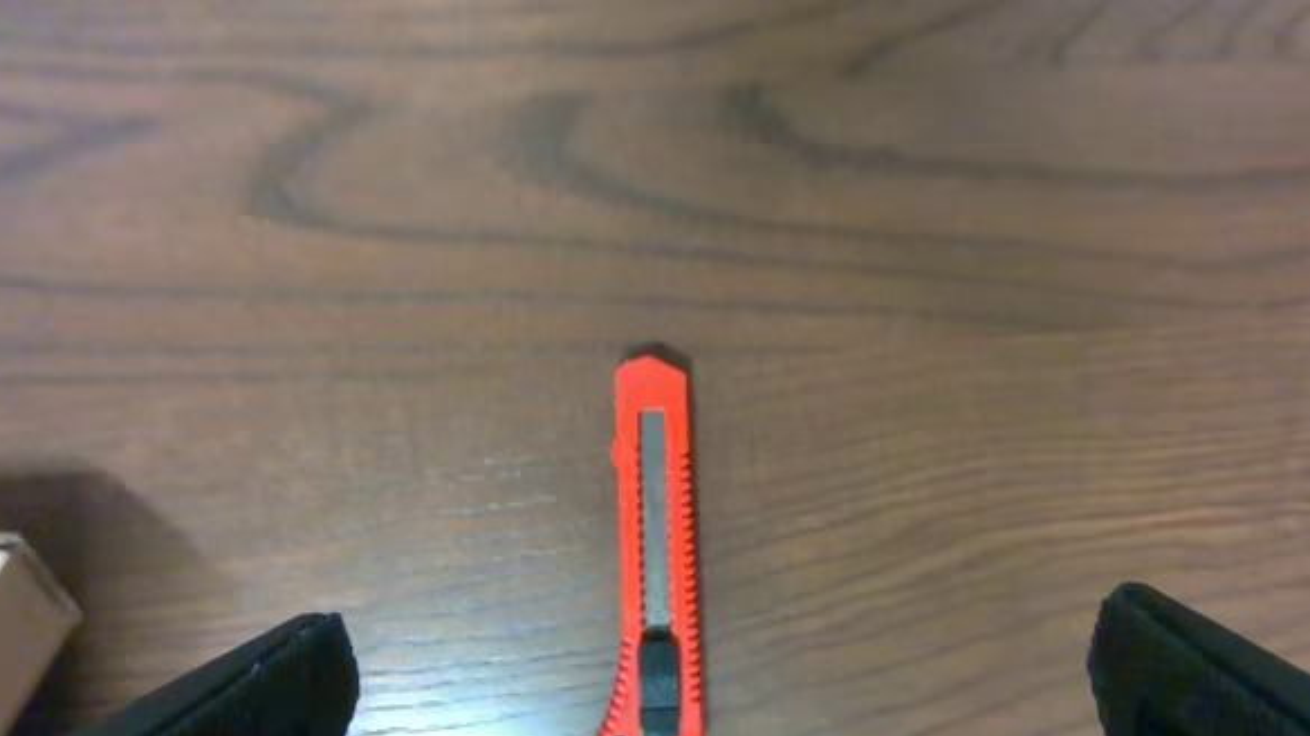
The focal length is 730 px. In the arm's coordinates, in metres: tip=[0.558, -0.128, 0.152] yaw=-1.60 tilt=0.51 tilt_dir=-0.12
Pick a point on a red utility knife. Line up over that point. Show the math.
Red utility knife: pixel (651, 732)
Going straight down, the gripper lands at: (671, 539)
Gap right in the picture ≈ -0.006 m
Gap up in the picture ≈ -0.063 m
Picture right, in the arm's axes = (cos(yaw), sin(yaw)) = (cos(-1.60), sin(-1.60)) = (-0.029, -1.000)
Picture up, in the arm's axes = (-sin(yaw), cos(yaw)) = (1.000, -0.029)
Move = gap right × picture right + gap up × picture up = -0.006 × (-0.029, -1.000) + (-0.063) × (1.000, -0.029) = (-0.063, 0.008) m
New position = tip + move = (0.558, -0.128) + (-0.063, 0.008) = (0.495, -0.120) m
Distance to move = √((-0.063)² + 0.008²) = 0.064 m
Lined up before the move (within 0.02 m)? 0.064 ≥ 0.02, so no
